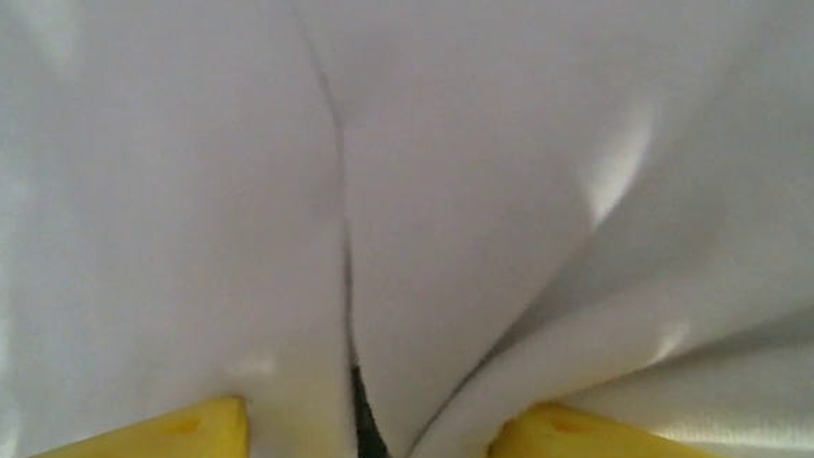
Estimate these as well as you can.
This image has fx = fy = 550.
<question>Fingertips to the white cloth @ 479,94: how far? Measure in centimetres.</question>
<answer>5.7 cm</answer>
